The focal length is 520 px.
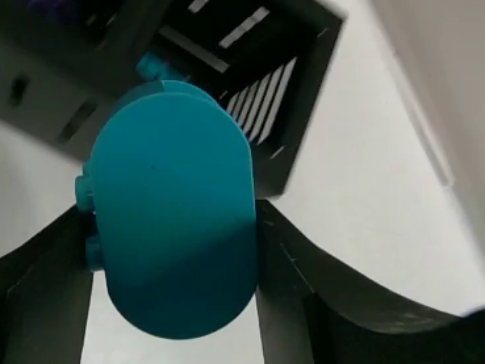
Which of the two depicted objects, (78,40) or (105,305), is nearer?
(78,40)

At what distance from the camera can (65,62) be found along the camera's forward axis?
0.20 meters

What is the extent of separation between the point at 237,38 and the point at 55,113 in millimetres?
113

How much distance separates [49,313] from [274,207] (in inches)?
2.47

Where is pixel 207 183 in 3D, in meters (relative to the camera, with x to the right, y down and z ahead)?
(-0.009, 0.000, 0.123)

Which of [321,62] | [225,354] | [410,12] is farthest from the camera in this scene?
[410,12]

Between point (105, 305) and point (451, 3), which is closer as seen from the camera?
point (105, 305)

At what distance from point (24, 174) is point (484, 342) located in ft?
1.01

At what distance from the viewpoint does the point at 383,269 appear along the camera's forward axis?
42.9cm

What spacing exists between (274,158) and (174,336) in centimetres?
12.3

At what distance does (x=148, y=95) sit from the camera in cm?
11.8

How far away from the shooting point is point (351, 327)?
61mm

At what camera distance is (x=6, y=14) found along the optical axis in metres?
0.19

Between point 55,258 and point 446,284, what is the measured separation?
0.42 metres

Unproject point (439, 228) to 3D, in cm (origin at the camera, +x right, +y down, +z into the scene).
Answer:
(16.8, 3.9, 46.7)

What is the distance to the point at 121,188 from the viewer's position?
12.0 cm

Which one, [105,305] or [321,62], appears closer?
[321,62]

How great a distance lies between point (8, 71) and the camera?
220 mm

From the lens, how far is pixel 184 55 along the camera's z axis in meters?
0.33

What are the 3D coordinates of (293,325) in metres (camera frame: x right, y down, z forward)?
(0.008, 0.024, 0.089)

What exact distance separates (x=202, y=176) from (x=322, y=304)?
0.171 ft

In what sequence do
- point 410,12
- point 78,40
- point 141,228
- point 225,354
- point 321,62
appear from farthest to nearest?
point 410,12
point 225,354
point 321,62
point 78,40
point 141,228

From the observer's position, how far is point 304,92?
25.3cm
